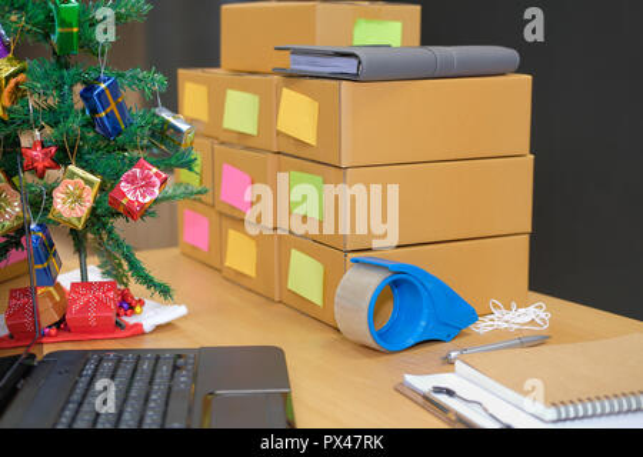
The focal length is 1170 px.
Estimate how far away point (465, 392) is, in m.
1.208
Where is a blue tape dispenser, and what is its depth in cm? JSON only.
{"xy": [409, 306], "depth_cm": 139.5}
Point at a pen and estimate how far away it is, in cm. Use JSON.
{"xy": [496, 346], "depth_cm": 134.5}
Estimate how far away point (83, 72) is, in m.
1.388
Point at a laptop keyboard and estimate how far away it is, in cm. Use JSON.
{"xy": [130, 392], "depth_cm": 117.8}
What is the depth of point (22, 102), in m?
1.359
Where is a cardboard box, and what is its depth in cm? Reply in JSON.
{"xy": [403, 120], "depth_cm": 141.4}
